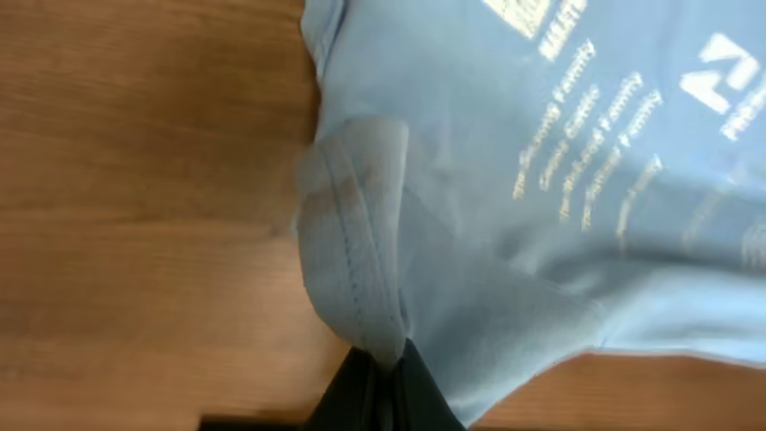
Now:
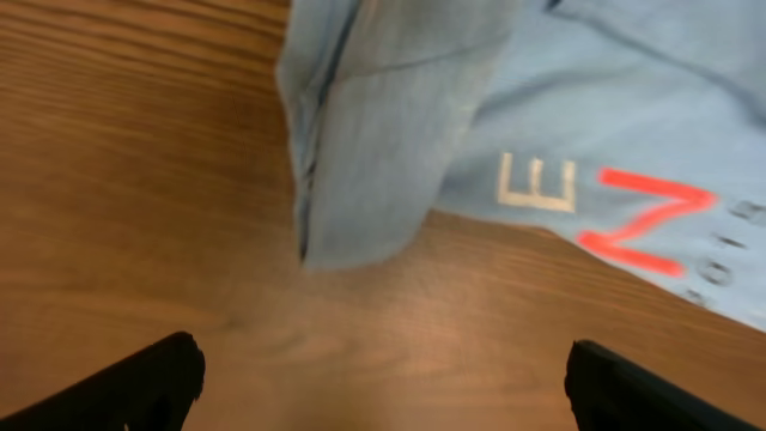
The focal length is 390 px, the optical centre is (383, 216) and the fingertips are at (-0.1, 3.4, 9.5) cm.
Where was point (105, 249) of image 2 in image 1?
[170, 181]
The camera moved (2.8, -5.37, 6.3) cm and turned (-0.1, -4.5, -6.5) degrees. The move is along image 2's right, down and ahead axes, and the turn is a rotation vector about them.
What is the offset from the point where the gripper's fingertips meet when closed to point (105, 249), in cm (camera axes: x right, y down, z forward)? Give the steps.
In image 1: (170, 181)
Lens distortion: small
Corrected for the turn = (170, 181) rotated by (0.1, 4.5, 6.5) degrees = (213, 160)
Shift in x = 213 - 105 = 108 px
Pixels from centre = 213 - 383 = -170 px
Depth = (focal length * move right - pixels from centre * move ahead) / shift = (390 * 2.8 - (-170) * 6.3) / 108 = (1092 - (-1071)) / 108 = 2163 / 108 = 20.0 cm
Right of the camera = (x - centre x) * depth / focal length = (105 - 383) * 20.0 / 390 = -14.3 cm
Down from the camera = (y - centre y) * depth / focal length = (249 - 216) * 20.0 / 390 = 1.7 cm
From the fingertips = (right, down, depth) - fingertips = (-14.3, 1.7, 20.0) - (-0.1, 3.4, 9.5) = (-14.2, -1.7, 10.5) cm
Would the fingertips close on that exact spot? no
